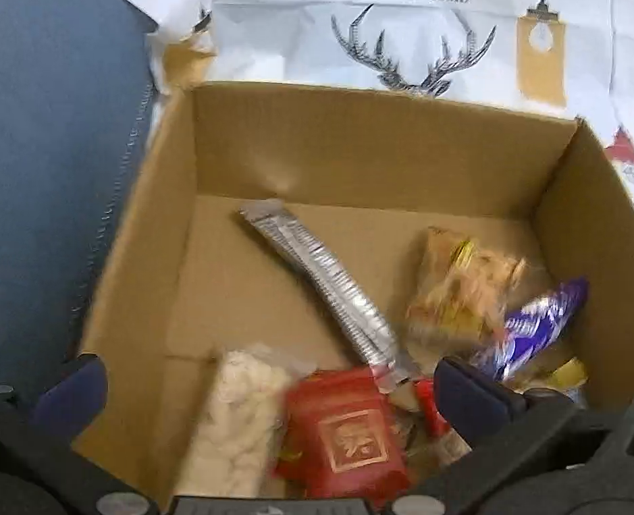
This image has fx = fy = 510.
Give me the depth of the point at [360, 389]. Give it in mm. Roughly 256 mm.
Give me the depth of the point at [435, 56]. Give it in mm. Roughly 504 mm.
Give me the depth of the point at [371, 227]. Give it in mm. Roughly 360 mm.
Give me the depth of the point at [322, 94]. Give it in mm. Roughly 299 mm.
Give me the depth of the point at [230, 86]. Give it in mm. Roughly 293 mm.
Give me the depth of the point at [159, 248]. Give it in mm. Roughly 267 mm.
